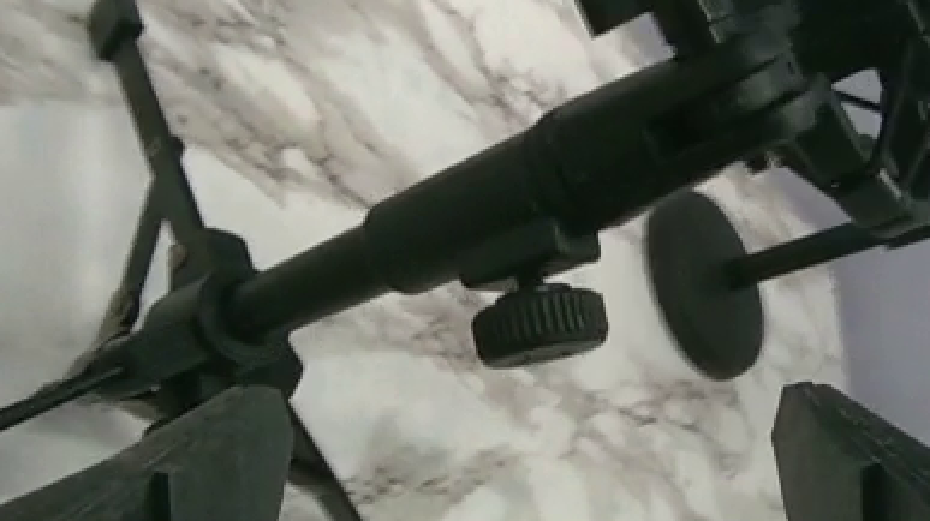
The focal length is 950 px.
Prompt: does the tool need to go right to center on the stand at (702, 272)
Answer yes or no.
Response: yes

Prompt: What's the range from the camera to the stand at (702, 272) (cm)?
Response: 51.6 cm

